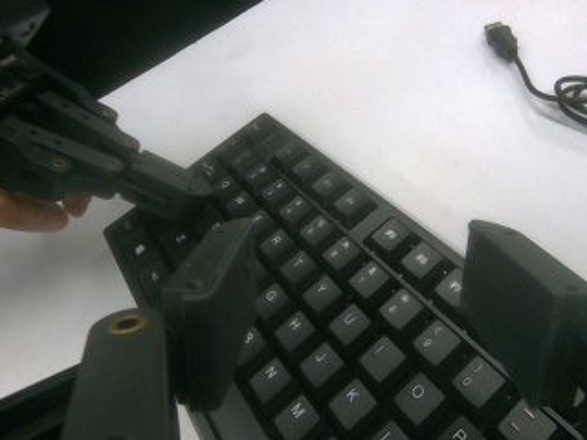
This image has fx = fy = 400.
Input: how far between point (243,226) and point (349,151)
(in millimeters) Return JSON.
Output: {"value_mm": 167}
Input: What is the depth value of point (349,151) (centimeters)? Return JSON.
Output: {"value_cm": 25.1}
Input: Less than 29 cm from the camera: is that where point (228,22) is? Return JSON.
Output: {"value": false}
